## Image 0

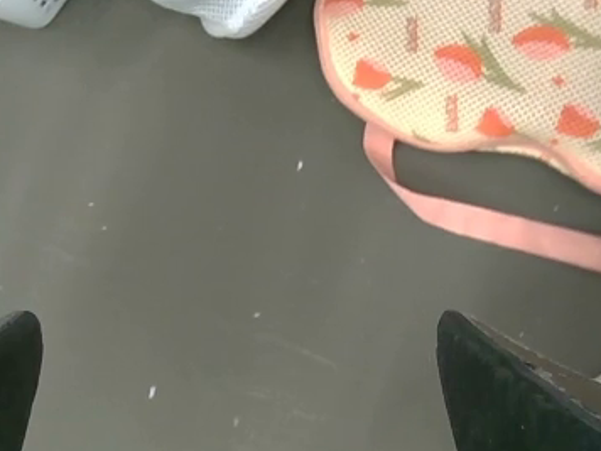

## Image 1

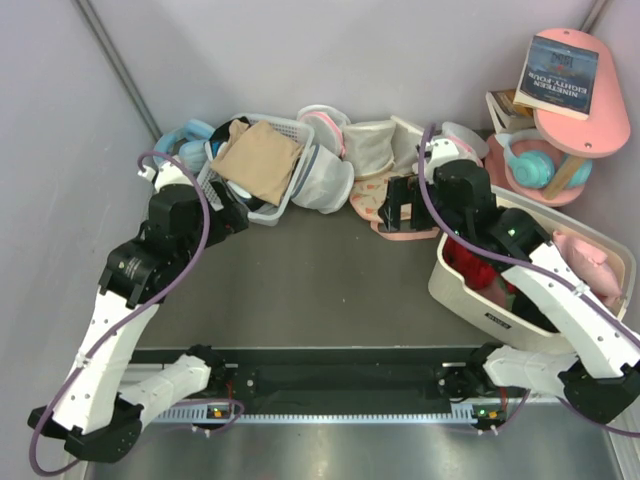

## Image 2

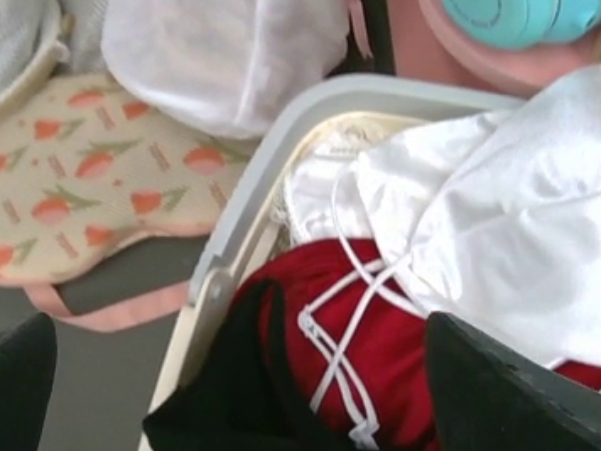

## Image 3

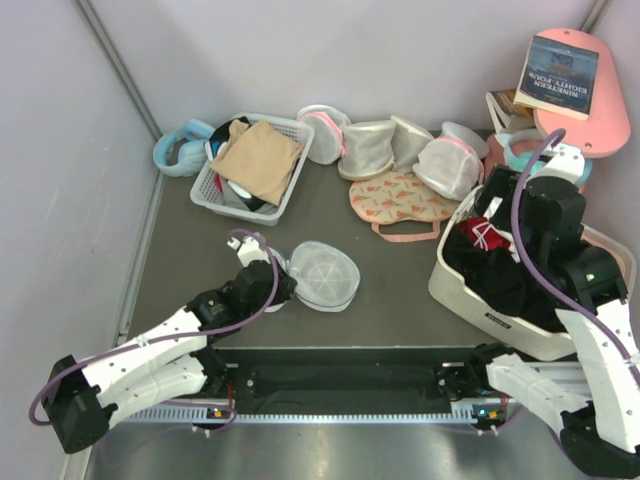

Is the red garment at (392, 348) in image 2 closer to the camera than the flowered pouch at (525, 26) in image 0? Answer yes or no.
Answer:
yes
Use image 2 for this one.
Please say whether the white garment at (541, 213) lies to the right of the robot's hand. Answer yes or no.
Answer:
yes
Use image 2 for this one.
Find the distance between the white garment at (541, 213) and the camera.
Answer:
261 mm
